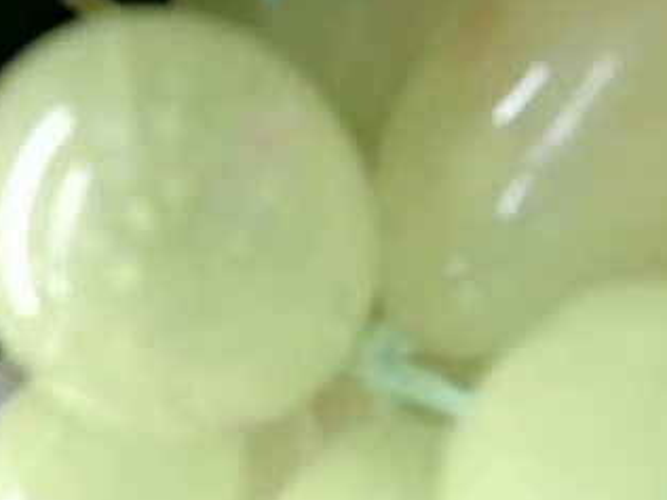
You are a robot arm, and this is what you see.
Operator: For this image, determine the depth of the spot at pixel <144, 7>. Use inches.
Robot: ~2.6 inches
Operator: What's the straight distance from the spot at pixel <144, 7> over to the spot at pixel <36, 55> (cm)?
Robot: ~1.5 centimeters
